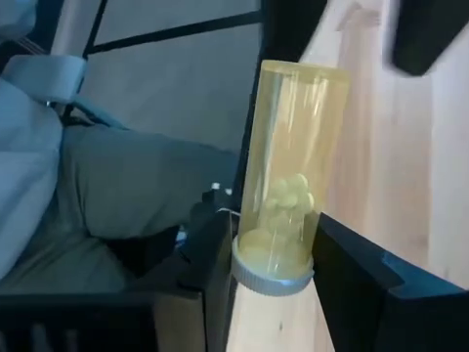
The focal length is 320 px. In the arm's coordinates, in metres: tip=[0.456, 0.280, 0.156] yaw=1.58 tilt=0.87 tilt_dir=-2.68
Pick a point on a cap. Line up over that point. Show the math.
Cap: pixel (274, 256)
Going straight down, the gripper lands at: (277, 228)
Offset right in the image ≈ 0.005 m
Offset up in the image ≈ -0.012 m
Image right, in the arm's axes = (cos(yaw), sin(yaw)) = (cos(1.58), sin(1.58)) = (-0.009, 1.000)
Image up, in the arm's axes = (-sin(yaw), cos(yaw)) = (-1.000, -0.009)
Move = offset right · image right + offset up · image up = 0.005 · (-0.009, 1.000) + (-0.012) · (-1.000, -0.009) = (0.012, 0.005) m
Target = tip + move = (0.456, 0.280) + (0.012, 0.005) = (0.468, 0.285) m
Length of the move = √(0.012² + 0.005²) = 0.013 m
Lined up to begin with (within 0.02 m)? 0.013 < 0.02, so yes
